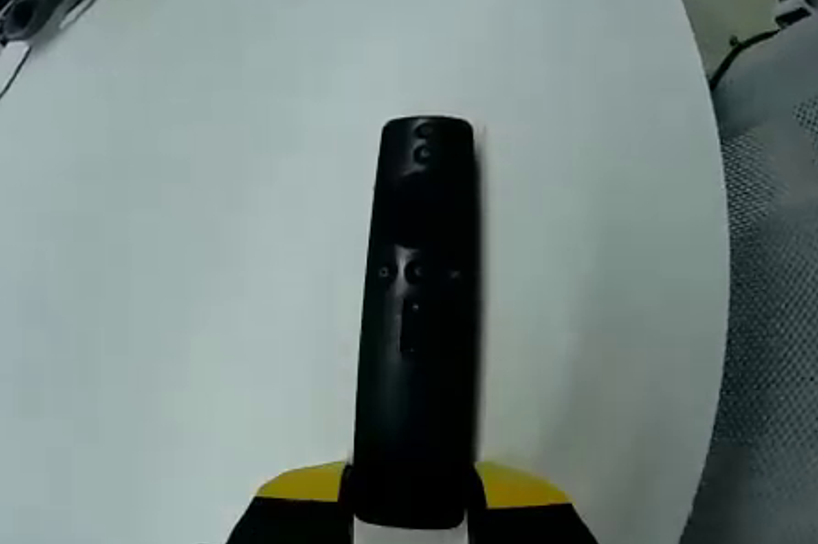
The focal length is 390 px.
Query: Is the long black remote control small enough across to fit a 2 inches opening?
Result: Yes
Query: camera to the long black remote control distance pls
Give it in inches. Leave out the unit.
Result: 4.0
